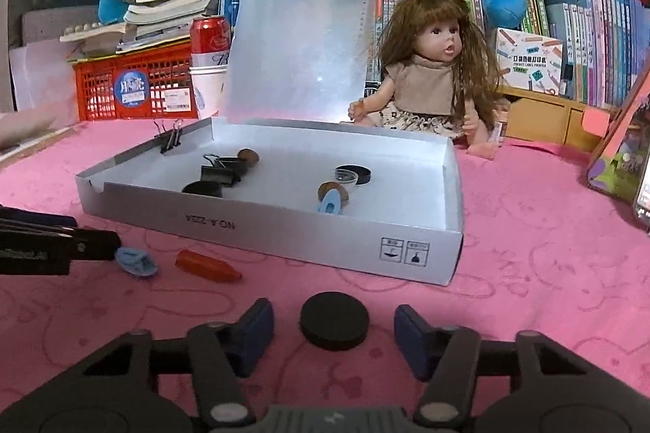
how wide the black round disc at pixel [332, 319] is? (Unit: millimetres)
33
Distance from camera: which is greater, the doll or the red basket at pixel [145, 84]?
red basket
